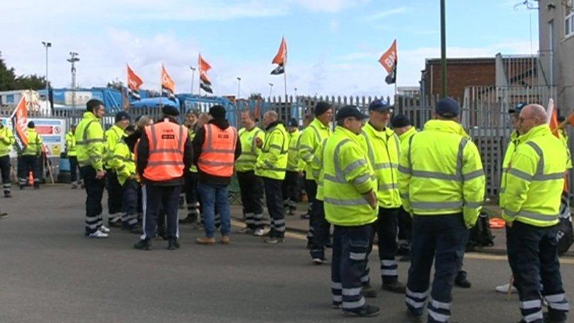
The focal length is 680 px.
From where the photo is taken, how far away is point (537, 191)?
601 centimetres

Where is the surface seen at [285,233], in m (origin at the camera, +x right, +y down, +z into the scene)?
(-0.03, 1.23, 11.67)

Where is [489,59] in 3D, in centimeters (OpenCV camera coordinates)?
(1090, -550, 3687)

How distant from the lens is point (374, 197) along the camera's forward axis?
21.2 ft

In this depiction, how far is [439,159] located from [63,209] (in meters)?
11.1

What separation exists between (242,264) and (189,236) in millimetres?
2541

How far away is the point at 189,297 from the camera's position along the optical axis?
7192 millimetres

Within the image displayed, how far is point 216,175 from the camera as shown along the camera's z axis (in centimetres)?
1029

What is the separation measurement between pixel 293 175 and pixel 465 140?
24.7 feet

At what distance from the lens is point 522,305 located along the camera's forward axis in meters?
6.00

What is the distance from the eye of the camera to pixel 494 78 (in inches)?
1469

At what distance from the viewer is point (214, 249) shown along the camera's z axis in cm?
1006

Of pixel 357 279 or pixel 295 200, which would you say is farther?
pixel 295 200

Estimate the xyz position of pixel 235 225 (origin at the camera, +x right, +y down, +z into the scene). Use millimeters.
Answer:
(-958, 1205, 12785)

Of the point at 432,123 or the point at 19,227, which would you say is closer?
the point at 432,123

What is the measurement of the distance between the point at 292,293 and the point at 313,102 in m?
9.47

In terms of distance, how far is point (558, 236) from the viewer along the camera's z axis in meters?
6.30

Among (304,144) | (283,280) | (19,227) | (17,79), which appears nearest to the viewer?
(283,280)

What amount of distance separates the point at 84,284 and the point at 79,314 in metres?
1.28

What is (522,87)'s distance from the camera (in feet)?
59.0

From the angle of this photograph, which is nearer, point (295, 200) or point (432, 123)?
point (432, 123)

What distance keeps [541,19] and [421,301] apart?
17767mm

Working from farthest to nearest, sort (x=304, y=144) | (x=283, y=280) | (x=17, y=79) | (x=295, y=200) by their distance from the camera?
(x=17, y=79)
(x=295, y=200)
(x=304, y=144)
(x=283, y=280)
